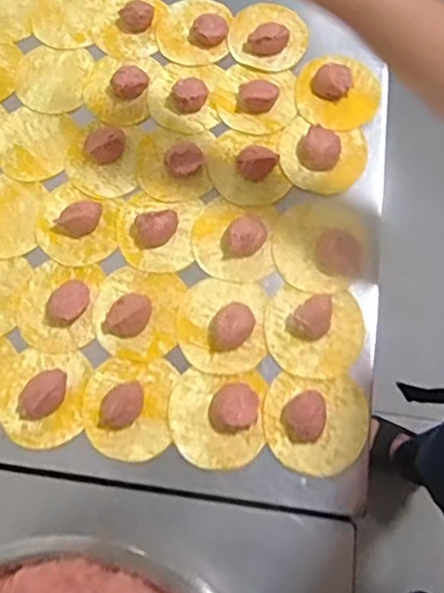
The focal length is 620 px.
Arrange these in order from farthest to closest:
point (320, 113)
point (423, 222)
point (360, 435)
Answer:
point (423, 222)
point (320, 113)
point (360, 435)

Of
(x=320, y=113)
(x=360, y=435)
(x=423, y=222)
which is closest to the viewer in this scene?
(x=360, y=435)

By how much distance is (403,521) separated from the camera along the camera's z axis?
1.32 metres

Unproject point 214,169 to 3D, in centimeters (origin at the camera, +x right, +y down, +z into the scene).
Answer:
(-0.8, -12.1, 57.7)

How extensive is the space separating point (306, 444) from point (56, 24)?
480 mm

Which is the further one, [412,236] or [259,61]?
[412,236]

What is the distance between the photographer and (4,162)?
0.59 meters

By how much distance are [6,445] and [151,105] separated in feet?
1.08

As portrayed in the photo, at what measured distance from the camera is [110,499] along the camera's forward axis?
1.787 ft

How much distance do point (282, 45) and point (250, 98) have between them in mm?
73

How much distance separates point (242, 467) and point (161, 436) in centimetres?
7.0

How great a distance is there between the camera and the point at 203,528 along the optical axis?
0.55m

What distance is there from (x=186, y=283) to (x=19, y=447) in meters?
0.19

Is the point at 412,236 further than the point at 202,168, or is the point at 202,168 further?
the point at 412,236

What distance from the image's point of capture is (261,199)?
0.57 m

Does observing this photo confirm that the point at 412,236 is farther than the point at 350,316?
Yes

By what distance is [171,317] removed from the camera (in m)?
0.56

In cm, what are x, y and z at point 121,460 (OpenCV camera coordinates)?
(-8.0, 12.5, 53.2)

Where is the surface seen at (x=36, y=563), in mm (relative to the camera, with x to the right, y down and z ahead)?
(-112, 156, 419)

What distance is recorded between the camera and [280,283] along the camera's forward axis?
555mm

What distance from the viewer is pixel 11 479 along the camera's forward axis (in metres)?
0.55

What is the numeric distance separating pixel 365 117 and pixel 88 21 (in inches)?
12.21

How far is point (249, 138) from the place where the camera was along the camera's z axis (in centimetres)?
58.2
